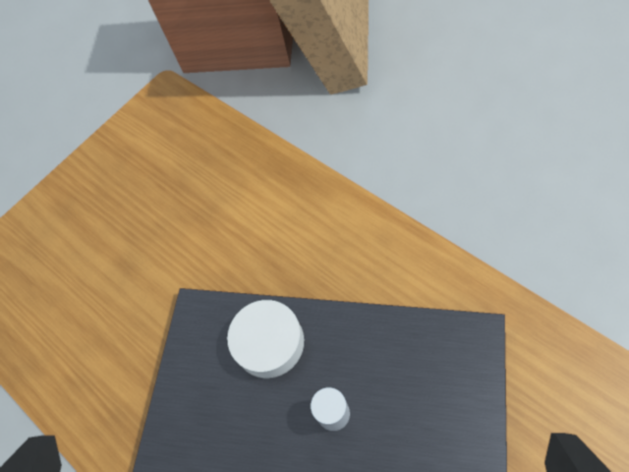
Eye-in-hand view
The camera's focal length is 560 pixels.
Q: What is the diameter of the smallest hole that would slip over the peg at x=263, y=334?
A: 3.4 cm.
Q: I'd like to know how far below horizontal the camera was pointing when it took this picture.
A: 62 degrees.
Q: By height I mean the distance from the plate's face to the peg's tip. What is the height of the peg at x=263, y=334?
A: 1.2 cm.
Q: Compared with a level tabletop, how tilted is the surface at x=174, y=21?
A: 90 degrees.
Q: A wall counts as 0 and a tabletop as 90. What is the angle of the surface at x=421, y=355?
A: 90 degrees.
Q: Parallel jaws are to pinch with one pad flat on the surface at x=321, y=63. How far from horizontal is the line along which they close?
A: 0 degrees.
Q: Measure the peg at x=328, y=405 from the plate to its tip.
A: 2.0 cm.
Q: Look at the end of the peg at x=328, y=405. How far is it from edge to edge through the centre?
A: 1.5 cm.
